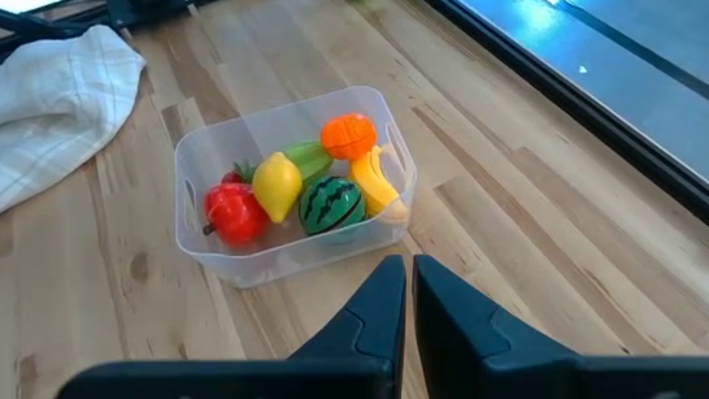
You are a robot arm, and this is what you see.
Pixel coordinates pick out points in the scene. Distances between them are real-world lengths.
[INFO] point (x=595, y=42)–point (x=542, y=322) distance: 2.381 m
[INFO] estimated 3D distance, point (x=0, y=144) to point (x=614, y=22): 2.729 m
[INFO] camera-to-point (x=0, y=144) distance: 0.523 m
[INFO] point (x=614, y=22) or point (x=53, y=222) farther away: Point (x=614, y=22)
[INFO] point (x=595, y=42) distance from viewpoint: 2.197 m
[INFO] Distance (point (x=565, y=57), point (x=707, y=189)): 2.064 m
